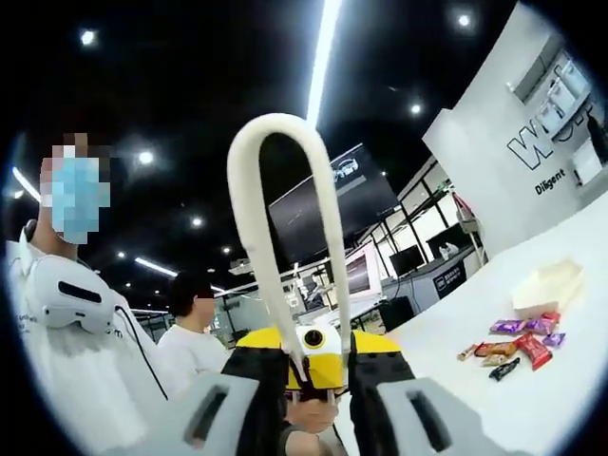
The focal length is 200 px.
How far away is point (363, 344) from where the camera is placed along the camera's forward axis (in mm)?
86

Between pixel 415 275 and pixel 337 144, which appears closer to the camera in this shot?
pixel 415 275

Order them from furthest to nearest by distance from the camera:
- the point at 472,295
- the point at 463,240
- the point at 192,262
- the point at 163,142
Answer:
the point at 192,262 > the point at 463,240 > the point at 163,142 > the point at 472,295

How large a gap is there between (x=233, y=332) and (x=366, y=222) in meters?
5.69

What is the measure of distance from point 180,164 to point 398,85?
298.0 cm

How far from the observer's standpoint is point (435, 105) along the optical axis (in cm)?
216.6

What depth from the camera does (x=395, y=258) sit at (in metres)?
2.88

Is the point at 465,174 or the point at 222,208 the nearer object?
the point at 465,174

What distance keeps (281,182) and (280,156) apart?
563mm

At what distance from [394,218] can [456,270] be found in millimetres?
3054

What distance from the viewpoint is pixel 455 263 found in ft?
6.77

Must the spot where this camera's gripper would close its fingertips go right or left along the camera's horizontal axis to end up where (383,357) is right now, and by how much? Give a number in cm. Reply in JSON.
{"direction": "right", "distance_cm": 1.9}

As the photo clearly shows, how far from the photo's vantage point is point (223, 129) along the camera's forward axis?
1845 mm

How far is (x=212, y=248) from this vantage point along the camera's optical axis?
4.06 m

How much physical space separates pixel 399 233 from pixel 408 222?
44.7cm

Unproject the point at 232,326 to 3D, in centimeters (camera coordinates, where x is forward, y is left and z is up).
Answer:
(509.6, 243.6, -254.0)

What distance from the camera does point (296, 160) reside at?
272.2 centimetres

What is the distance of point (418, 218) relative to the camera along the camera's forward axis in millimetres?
4258

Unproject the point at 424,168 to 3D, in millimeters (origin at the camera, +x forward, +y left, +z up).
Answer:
(3679, -2345, 1533)

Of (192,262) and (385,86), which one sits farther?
(192,262)

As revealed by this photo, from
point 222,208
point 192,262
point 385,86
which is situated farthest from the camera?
point 192,262

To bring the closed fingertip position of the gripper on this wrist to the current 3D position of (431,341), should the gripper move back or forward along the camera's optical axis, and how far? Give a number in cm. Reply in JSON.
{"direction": "forward", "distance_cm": 26.7}

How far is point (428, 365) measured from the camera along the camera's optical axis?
11.56 inches

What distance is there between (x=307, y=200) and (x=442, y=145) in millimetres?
2748

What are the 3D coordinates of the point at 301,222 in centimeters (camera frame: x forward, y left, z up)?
(95.5, 6.7, 8.0)

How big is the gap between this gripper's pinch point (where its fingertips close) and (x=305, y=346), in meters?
0.11

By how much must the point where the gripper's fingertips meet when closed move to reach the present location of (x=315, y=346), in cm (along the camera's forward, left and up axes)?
(8.1, 1.1, -6.8)
